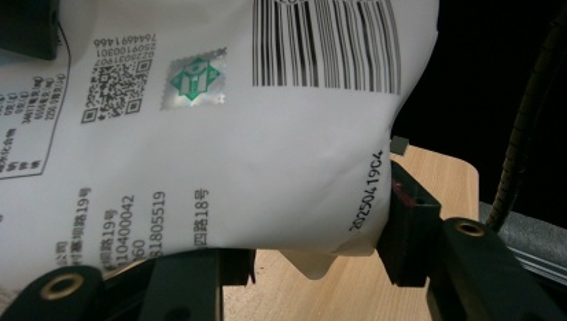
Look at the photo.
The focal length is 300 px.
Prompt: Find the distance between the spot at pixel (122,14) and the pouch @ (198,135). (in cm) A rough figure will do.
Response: ~4 centimetres.

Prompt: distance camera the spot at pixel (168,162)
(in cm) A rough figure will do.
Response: ~7 centimetres.

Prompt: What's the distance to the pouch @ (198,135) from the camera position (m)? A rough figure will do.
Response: ~0.07 metres.

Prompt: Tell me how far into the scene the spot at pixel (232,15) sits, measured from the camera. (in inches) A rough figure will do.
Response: ~3 inches.

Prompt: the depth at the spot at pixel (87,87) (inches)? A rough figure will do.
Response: ~3 inches.

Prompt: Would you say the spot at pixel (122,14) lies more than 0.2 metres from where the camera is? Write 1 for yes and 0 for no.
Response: 0

